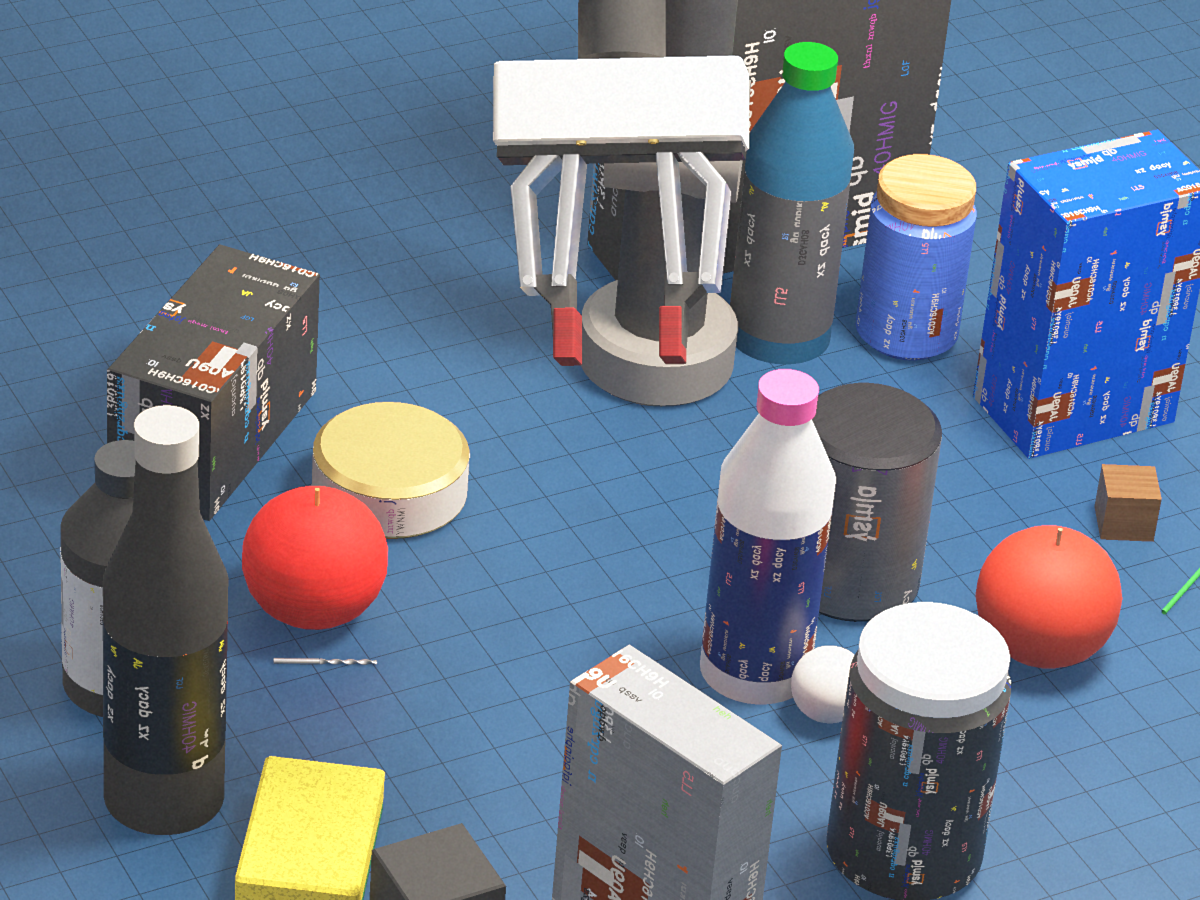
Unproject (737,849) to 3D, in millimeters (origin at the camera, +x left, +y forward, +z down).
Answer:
(-62, 1881, 180)

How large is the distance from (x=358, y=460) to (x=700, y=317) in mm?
233

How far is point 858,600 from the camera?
2.22 metres

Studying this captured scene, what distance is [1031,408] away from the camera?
2339 mm

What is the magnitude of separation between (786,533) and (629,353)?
0.914 feet

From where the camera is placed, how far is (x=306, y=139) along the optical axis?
2.57m

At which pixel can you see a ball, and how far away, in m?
(822, 683), 2.137 m

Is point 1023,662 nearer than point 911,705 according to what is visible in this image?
No

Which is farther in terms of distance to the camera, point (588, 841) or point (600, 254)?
point (600, 254)

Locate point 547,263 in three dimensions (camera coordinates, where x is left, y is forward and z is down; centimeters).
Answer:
(3.1, 247.8, -11.1)

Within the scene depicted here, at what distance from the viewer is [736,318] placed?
7.917 feet

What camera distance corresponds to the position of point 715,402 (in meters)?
2.38

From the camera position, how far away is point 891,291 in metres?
2.39

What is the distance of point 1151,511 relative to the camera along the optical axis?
2291mm

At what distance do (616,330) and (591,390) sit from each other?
0.04 metres

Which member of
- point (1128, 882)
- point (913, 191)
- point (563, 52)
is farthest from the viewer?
point (563, 52)

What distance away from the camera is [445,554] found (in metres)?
2.25

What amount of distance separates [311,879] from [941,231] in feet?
1.94
